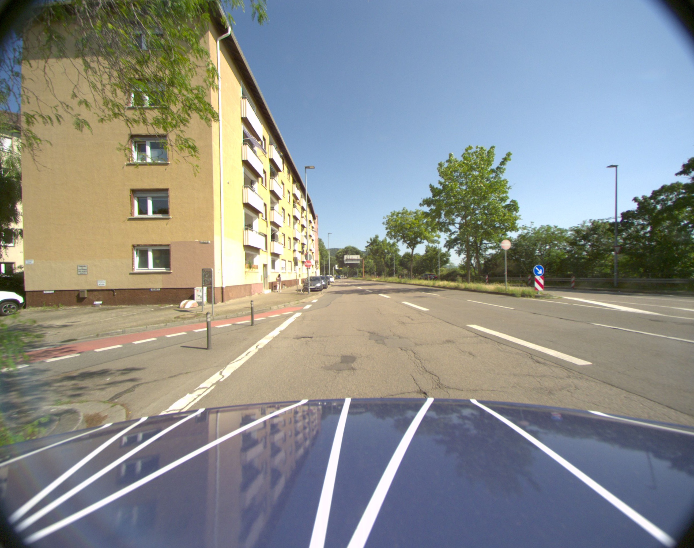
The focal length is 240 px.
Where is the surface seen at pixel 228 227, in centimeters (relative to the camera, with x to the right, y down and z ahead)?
(-682, -281, 1383)

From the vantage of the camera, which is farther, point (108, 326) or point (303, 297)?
point (303, 297)

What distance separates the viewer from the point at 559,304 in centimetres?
1058

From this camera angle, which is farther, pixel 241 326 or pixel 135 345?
pixel 241 326

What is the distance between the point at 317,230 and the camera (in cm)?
6313

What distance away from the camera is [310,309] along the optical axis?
12.0 metres

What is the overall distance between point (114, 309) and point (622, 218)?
122 feet

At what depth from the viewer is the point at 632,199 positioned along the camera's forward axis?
2042 cm

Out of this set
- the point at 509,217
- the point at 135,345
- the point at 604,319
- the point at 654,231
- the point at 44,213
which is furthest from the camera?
the point at 654,231

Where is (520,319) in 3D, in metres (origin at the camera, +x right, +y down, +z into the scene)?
(5.57, 1.38, 7.87)

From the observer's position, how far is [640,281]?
62.9ft

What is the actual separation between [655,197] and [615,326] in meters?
22.3

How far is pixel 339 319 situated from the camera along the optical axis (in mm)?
9212

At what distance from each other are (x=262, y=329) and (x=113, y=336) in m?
4.19

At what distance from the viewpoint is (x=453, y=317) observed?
341 inches

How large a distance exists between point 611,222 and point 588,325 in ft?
86.0

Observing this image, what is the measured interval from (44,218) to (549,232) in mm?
40623

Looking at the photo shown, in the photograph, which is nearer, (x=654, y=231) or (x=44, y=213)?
(x=44, y=213)

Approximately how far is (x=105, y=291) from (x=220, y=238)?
20.5 feet

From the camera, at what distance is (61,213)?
40.1 ft

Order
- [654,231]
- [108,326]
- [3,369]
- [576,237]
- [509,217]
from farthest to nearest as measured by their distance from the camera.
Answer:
[576,237] > [654,231] > [509,217] > [108,326] > [3,369]

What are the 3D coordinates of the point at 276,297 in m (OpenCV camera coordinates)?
(-5.15, 1.48, 17.53)

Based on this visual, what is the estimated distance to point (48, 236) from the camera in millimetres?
12279
